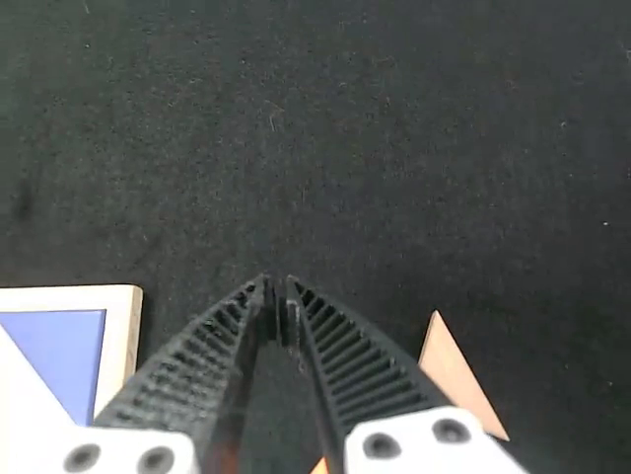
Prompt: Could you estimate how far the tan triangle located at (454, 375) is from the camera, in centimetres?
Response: Roughly 16.0 cm

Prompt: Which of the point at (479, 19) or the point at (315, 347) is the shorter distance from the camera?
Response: The point at (315, 347)

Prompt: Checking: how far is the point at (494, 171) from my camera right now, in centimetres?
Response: Roughly 19.0 cm

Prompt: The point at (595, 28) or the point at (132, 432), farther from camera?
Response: The point at (595, 28)

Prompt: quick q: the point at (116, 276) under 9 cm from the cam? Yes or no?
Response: No

